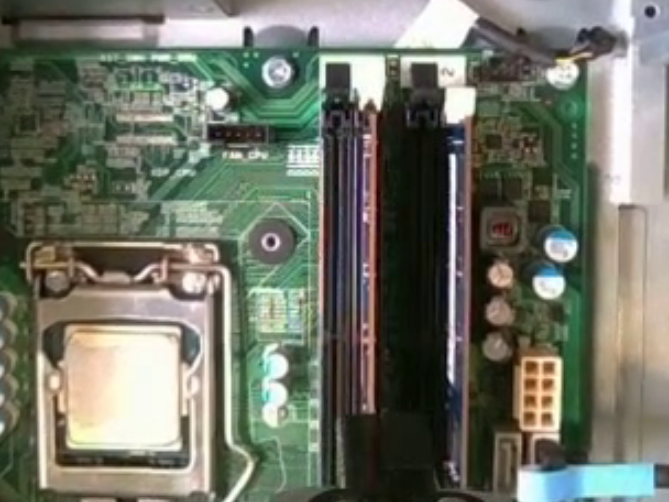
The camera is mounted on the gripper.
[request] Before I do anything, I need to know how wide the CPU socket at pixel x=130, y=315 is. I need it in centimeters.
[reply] 4.9 cm
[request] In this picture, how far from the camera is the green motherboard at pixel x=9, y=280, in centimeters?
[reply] 22.7 cm
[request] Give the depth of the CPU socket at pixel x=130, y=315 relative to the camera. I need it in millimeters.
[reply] 223 mm
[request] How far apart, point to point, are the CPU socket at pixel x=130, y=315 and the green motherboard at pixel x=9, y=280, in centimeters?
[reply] 3.4 cm
